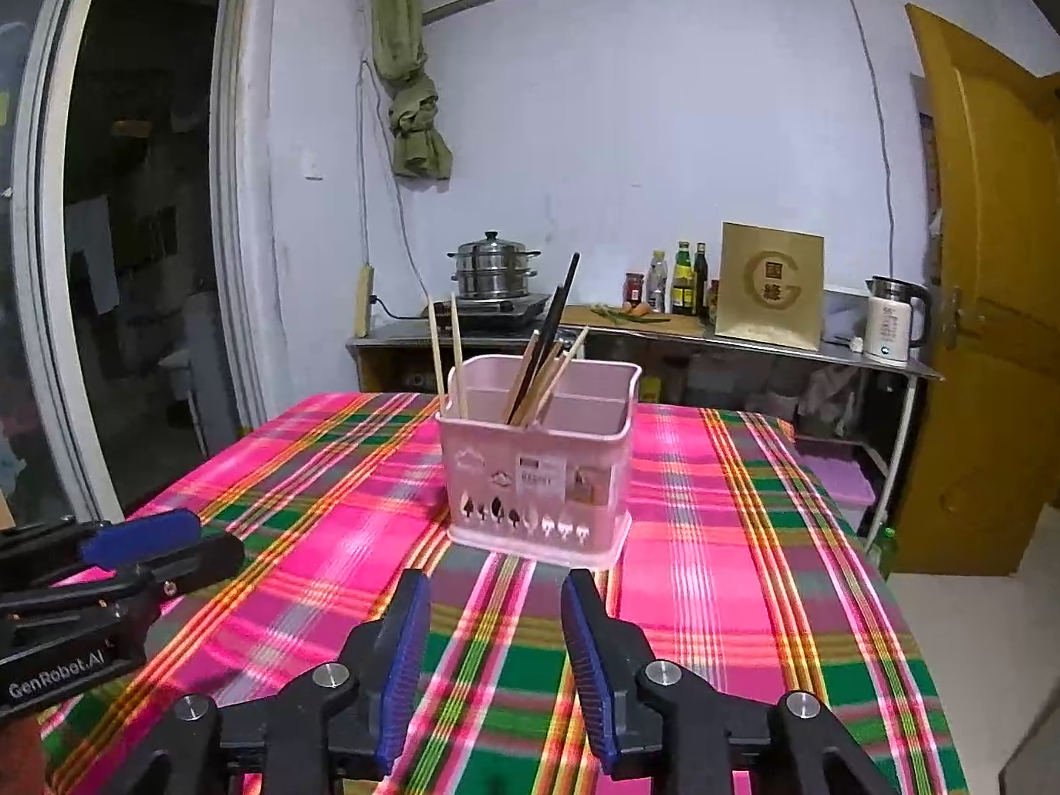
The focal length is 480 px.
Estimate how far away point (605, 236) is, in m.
1.482
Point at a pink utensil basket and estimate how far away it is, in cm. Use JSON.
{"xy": [540, 492], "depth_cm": 34.3}
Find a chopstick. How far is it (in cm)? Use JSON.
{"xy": [463, 404], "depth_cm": 38.5}
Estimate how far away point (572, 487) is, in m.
0.330
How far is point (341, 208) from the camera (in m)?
1.277
